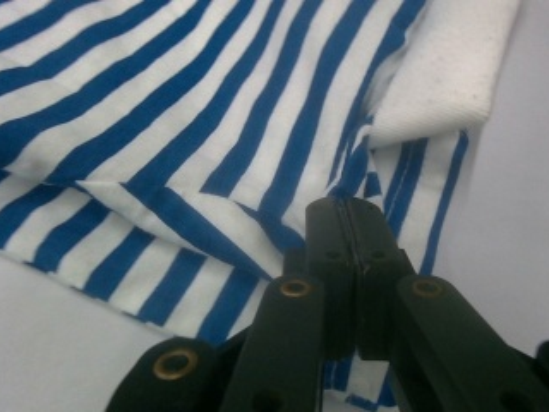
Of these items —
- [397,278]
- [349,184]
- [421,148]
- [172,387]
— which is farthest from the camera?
[421,148]

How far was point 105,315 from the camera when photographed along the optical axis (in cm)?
11.5

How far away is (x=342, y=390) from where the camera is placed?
9.8 centimetres

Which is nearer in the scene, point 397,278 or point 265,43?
point 397,278

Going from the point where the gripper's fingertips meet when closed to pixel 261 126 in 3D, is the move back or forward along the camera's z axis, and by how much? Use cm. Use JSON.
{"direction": "forward", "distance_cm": 2.6}

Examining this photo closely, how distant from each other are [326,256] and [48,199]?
99 mm

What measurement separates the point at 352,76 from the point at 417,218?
0.07 meters

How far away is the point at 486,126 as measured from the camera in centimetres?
16.0

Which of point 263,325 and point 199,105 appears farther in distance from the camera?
point 199,105

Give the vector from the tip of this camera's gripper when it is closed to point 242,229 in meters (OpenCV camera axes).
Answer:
(-0.027, -0.001, -0.008)

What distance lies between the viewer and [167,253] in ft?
0.34

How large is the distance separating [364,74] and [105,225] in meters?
0.12

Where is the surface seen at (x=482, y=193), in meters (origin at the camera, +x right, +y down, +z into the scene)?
(0.084, -0.005, 0.144)

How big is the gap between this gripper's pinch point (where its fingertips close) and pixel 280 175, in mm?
26

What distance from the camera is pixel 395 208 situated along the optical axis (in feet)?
0.43

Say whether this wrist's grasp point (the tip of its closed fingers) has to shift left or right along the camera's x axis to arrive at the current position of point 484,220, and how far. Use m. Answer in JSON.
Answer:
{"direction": "right", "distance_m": 0.063}

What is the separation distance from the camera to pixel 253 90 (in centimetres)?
15.4

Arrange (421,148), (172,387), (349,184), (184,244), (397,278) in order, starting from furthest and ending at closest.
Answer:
1. (421,148)
2. (349,184)
3. (184,244)
4. (397,278)
5. (172,387)

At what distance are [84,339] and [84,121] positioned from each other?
0.07 m

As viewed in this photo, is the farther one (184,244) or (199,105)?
(199,105)

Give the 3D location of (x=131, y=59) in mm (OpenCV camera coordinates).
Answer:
(-58, -60, 155)

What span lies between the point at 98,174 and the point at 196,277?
1.78 inches

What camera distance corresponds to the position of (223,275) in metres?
0.10

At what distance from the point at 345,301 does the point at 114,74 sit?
4.91 inches

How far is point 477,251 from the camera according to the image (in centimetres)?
13.3

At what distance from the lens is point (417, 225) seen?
13.5cm

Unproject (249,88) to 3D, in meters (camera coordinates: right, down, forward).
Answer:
(-0.010, -0.048, 0.154)
